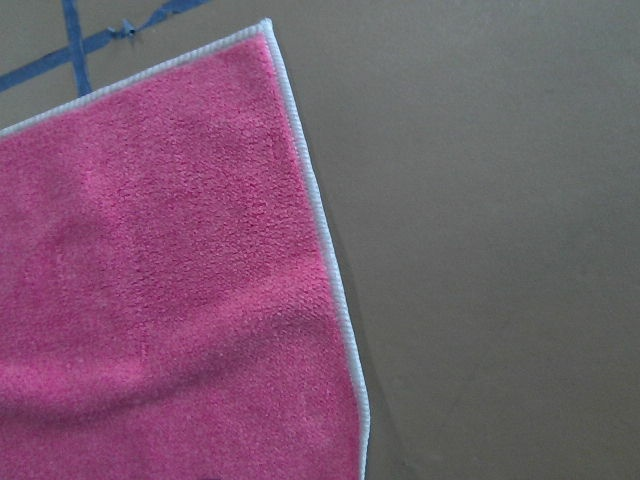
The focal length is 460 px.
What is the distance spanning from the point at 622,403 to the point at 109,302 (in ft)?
0.82

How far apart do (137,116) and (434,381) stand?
21.0cm

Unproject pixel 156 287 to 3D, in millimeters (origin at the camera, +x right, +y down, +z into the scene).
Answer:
(-87, 26, 245)

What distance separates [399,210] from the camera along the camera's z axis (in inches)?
8.61

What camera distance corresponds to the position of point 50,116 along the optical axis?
10.88 inches

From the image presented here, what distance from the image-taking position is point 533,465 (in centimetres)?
19.5

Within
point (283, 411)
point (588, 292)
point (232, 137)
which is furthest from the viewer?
point (232, 137)

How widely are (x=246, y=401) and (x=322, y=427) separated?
0.04m

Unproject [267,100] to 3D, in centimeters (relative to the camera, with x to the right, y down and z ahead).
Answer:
(-2.8, -7.1, 23.9)

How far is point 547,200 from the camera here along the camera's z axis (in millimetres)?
203

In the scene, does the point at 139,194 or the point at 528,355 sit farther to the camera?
the point at 139,194

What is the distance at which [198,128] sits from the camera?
248mm

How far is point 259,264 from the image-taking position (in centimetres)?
23.1

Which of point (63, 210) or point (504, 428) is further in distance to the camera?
point (63, 210)

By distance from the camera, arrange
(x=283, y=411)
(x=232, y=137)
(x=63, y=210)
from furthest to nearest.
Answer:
(x=63, y=210) → (x=232, y=137) → (x=283, y=411)

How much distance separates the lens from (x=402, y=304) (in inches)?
8.45

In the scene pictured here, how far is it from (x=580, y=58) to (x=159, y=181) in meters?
0.21

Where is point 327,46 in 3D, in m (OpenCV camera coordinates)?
(0.003, -0.098, 0.235)

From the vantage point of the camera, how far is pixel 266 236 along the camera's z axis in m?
0.23

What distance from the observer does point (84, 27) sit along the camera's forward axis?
0.905 ft

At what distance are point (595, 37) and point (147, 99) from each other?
0.23m
